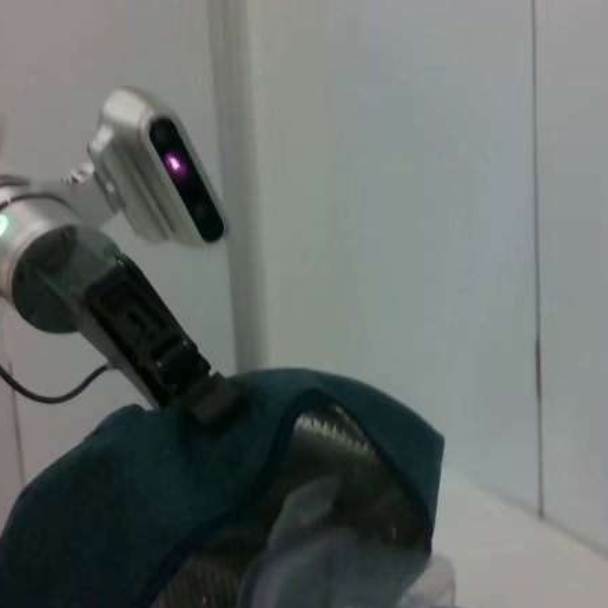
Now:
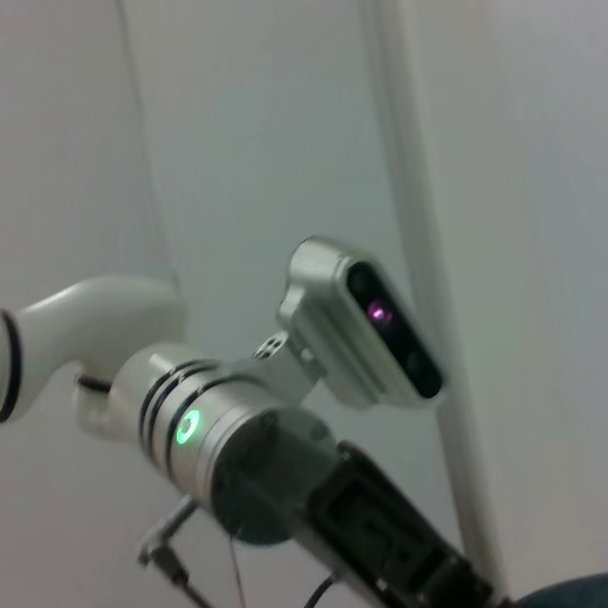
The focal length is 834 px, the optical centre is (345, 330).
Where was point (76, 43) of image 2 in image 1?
out of view
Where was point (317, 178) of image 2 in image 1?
[140, 51]
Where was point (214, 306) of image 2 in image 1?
[17, 159]
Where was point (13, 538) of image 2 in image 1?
out of view
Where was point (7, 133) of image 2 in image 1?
out of view
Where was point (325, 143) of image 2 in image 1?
[154, 17]
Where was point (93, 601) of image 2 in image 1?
out of view
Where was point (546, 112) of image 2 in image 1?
[353, 38]
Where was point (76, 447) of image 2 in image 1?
out of view
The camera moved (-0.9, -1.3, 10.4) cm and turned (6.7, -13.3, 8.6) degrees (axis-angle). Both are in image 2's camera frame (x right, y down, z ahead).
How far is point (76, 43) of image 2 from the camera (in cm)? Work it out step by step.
In image 1: out of view, so can't triangulate
Depth by eye ≈ 132.2 cm
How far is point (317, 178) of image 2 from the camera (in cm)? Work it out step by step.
In image 1: (140, 51)
Lens distortion: small
Without the rotation = (140, 51) rotated by (-6.7, 13.3, -8.6) degrees = (310, 180)
Shift in x = 310 - 317 = -7 px, too small to triangulate
Depth by eye ≈ 127.3 cm
